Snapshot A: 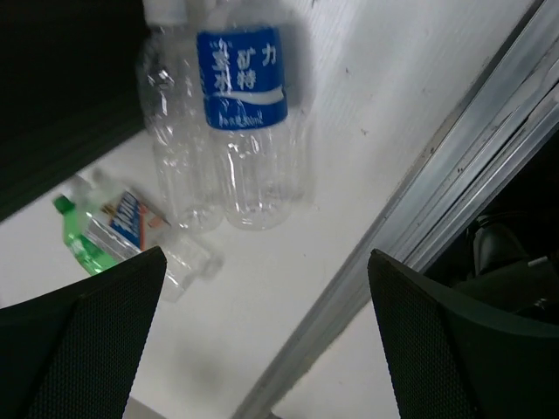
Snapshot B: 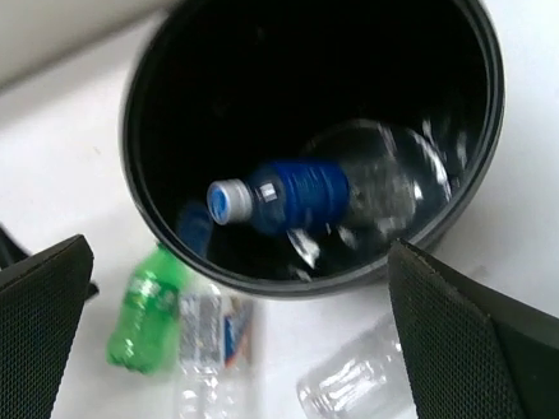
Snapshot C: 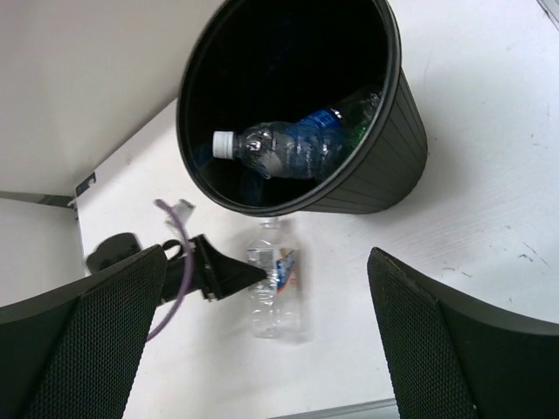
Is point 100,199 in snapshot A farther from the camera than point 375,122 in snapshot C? yes
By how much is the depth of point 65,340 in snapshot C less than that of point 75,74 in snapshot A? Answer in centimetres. 15.6 centimeters
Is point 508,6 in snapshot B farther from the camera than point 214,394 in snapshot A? no
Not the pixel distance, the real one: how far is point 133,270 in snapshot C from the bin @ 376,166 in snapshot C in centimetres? 24.4 centimeters
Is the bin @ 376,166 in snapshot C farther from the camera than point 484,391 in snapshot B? yes
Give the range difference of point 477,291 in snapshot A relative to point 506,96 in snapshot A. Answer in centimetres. -3.9 centimeters
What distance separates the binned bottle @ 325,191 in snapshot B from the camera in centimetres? 40.3 centimeters
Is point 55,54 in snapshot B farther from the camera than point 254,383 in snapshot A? yes
